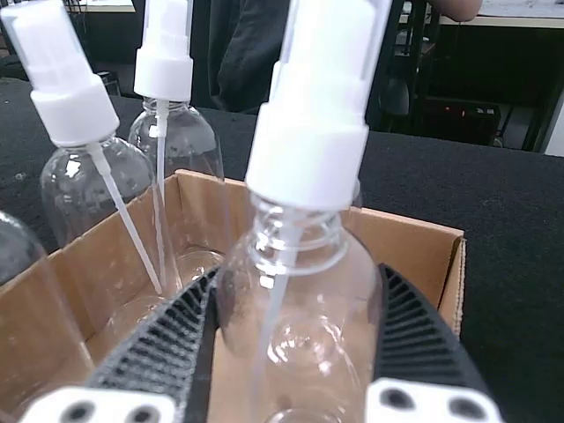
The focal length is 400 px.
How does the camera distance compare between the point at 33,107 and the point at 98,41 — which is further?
the point at 98,41

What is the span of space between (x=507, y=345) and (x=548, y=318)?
3.0 centimetres

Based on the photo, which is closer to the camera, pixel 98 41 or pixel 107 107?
pixel 107 107

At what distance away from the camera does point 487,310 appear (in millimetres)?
194

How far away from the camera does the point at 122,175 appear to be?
0.464 feet

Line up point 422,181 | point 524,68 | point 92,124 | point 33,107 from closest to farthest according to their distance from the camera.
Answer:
1. point 92,124
2. point 422,181
3. point 33,107
4. point 524,68

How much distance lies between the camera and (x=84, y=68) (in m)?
0.124

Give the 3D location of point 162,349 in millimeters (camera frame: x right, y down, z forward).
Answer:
(-26, 33, 93)

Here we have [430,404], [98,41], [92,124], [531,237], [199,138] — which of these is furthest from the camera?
[98,41]

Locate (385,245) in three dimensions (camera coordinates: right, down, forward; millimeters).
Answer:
(50, 18, 185)

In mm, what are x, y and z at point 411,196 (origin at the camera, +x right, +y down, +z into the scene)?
(92, -7, 271)

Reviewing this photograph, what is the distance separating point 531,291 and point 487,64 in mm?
1503

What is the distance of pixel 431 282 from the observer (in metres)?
0.184

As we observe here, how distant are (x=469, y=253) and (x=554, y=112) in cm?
156.1

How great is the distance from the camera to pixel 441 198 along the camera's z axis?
26.8 centimetres

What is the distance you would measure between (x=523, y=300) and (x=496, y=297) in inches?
0.48

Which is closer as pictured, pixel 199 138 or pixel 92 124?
pixel 92 124

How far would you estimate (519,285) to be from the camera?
20.6 cm

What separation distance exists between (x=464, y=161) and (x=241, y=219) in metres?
0.191

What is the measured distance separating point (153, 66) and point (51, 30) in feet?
0.140

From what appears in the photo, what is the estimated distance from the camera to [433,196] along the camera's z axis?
27.1 cm

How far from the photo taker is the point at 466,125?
1.533 m

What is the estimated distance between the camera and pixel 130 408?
75mm
